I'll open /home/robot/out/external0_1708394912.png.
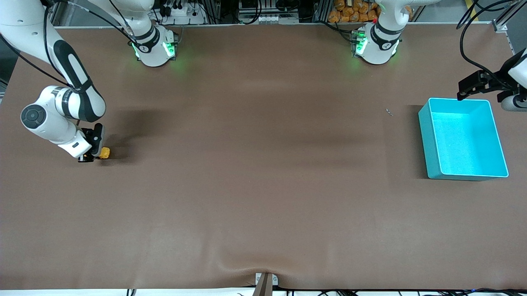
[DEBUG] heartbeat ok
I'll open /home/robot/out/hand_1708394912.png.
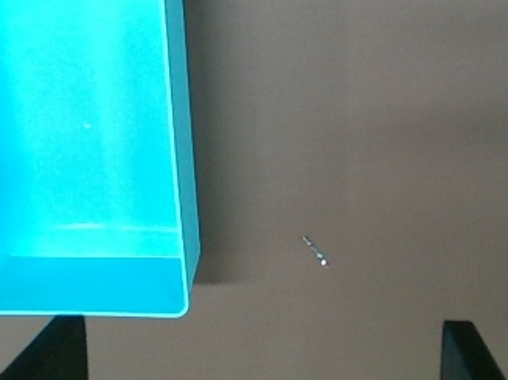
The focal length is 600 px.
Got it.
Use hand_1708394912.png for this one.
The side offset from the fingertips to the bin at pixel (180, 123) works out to 98 mm to the left.
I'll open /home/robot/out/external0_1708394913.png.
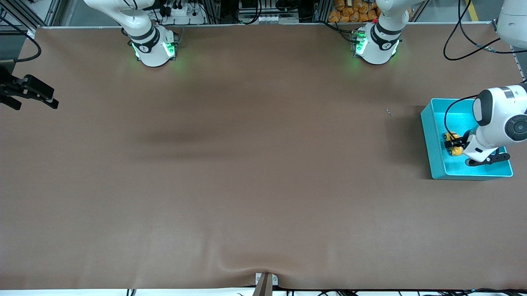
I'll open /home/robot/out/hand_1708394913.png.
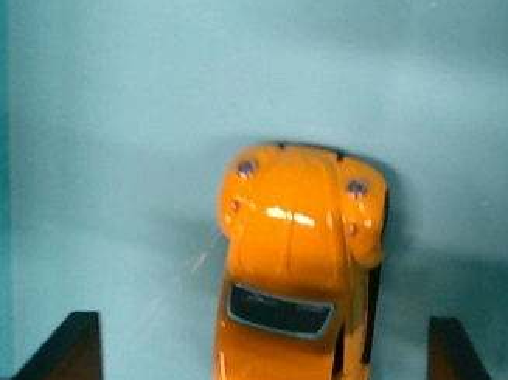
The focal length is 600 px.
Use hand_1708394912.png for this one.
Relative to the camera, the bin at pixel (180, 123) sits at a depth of 532 mm.
